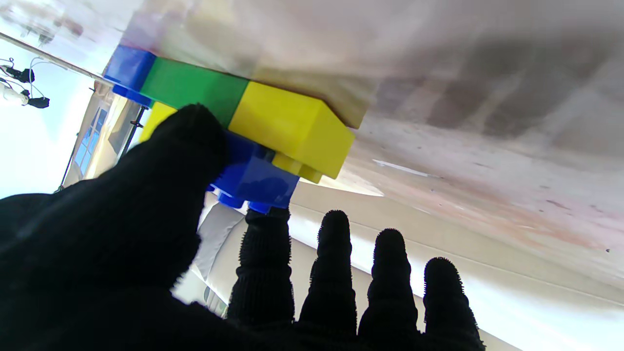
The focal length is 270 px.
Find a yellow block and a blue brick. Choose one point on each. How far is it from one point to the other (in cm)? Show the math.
Yellow block: pixel (286, 120), depth ≈ 7.9 cm
Blue brick: pixel (252, 182), depth ≈ 8.6 cm
Gap across the image ≈ 2.2 cm
Depth gap = 8.6 - 7.9 = 0.7 cm
Straight-line distance = √(gap across the image² + depth gap²) = √(2.2² + 0.7²) = 2.3 cm
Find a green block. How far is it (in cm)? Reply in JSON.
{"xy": [181, 84], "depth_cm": 10.8}
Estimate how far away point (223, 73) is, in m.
0.10
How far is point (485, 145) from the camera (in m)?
0.07
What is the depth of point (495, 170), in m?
0.08
